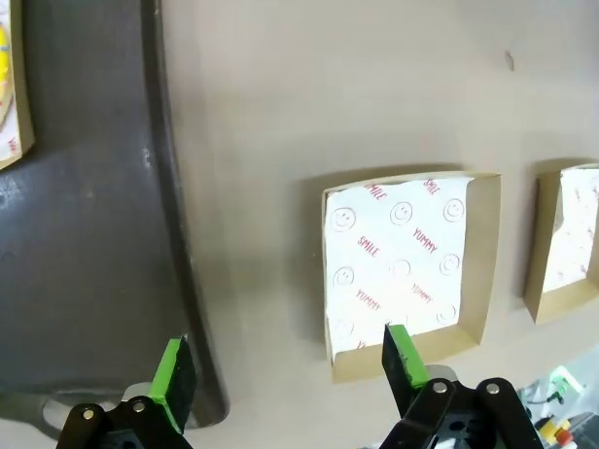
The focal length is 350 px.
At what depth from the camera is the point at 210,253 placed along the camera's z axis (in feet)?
0.74

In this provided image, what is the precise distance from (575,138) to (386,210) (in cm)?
21.7

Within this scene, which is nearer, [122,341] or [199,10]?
[199,10]

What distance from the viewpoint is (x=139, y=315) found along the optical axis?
0.23m

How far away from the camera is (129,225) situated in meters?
0.21

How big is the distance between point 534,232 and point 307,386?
24.2cm

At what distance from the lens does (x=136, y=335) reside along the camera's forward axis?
0.23m

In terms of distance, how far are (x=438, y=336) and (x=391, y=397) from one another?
0.07m

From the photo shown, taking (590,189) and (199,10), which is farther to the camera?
(590,189)

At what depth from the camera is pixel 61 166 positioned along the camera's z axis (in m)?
0.19

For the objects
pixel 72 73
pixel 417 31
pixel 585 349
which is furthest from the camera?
pixel 585 349

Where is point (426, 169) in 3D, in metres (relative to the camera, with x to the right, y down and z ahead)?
(0.090, -0.039, 0.237)

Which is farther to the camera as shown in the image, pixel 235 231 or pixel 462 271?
pixel 462 271

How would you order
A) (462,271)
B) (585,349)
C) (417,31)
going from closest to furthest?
1. (417,31)
2. (462,271)
3. (585,349)

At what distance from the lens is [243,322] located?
243mm

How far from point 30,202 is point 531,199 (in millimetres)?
393

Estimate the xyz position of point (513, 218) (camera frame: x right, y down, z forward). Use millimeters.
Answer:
(183, -6, 263)

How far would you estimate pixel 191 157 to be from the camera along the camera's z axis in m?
0.21

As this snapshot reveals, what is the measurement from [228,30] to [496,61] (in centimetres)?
20.0

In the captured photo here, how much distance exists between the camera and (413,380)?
0.321 feet

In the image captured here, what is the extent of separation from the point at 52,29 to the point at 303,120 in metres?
0.18

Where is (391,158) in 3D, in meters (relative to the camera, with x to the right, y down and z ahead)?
(0.062, -0.045, 0.231)

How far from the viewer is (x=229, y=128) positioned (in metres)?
0.21
